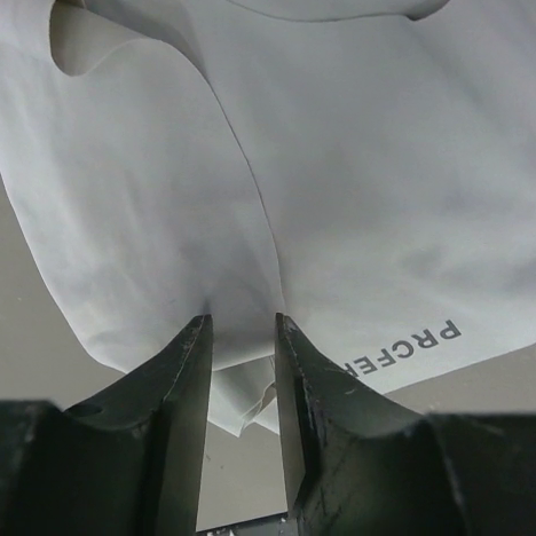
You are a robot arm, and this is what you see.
Relative to my fingertips, how far to the side is the white cloth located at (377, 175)?
39 millimetres right
From the tips of the fingers, how far forward along the approach axis is the white cloth?
Approximately 21 millimetres
